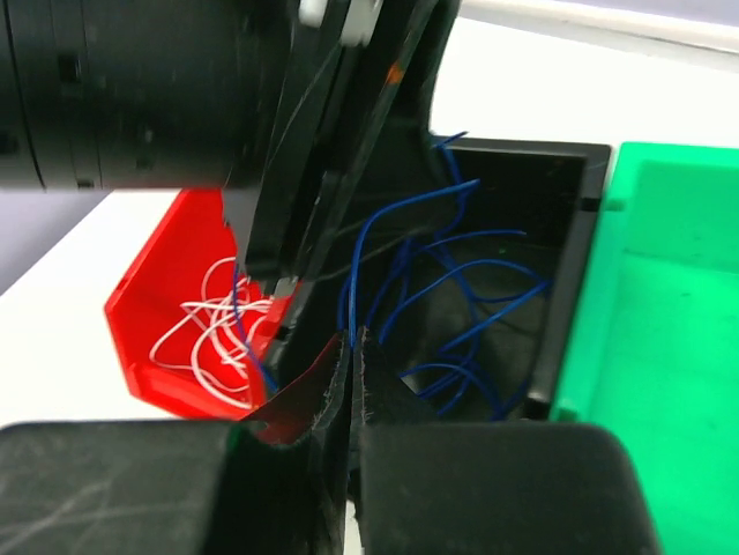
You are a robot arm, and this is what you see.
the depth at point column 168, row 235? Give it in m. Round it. 0.26 metres
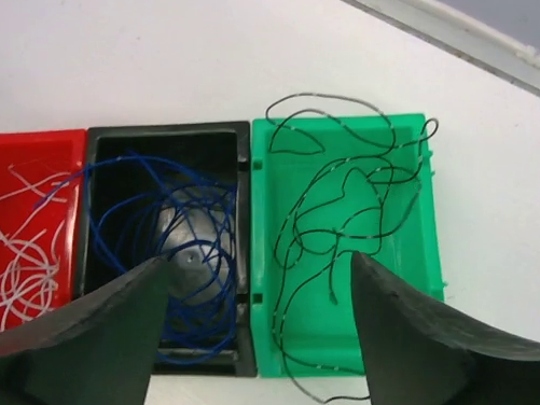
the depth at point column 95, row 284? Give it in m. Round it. 0.30 metres
